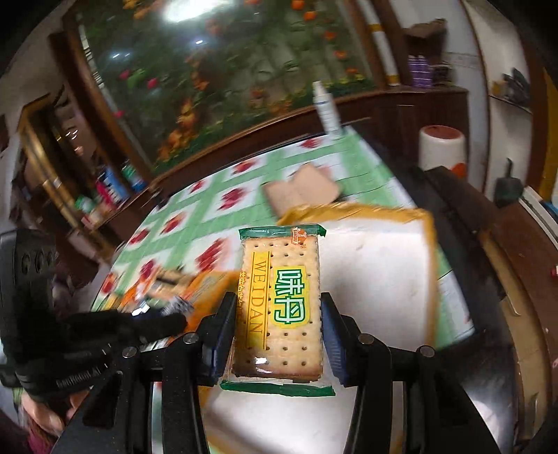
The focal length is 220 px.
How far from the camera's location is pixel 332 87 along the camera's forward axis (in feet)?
3.413

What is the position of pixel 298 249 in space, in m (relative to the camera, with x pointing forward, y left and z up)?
(0.129, -0.014, -0.005)

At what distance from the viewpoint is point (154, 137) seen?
1277 millimetres

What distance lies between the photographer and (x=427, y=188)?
303 millimetres

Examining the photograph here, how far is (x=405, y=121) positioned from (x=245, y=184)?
1.163 meters

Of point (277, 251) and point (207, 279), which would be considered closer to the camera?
point (277, 251)

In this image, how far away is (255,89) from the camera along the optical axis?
109.9 cm

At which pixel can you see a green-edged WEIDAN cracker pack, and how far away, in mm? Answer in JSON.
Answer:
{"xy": [281, 300], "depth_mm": 111}

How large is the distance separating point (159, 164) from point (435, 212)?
1.731 meters

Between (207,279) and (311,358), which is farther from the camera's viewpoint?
(207,279)

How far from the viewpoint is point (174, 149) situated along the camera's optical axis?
1.329 meters

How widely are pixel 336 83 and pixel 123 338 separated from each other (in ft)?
4.813

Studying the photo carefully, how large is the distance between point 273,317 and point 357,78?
4.711 ft

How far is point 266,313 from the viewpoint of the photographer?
4.27 inches

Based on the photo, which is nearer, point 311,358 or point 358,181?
point 311,358

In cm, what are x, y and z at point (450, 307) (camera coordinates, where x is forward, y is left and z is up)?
(15.3, -17.5, -6.6)

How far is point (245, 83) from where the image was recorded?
106.9 cm

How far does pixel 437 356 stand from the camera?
55 mm
